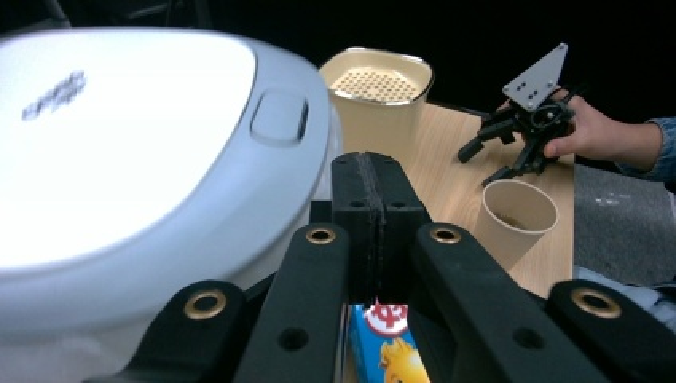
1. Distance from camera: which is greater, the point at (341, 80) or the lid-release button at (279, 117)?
the point at (341, 80)
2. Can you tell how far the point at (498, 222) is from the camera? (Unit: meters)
approximately 0.337 meters
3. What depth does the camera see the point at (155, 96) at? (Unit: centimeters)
approximately 15.3 centimeters
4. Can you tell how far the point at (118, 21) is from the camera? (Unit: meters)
approximately 1.679 meters
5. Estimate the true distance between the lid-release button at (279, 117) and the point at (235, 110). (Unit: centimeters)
approximately 2.0 centimeters
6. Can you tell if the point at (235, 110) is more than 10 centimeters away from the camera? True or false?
true
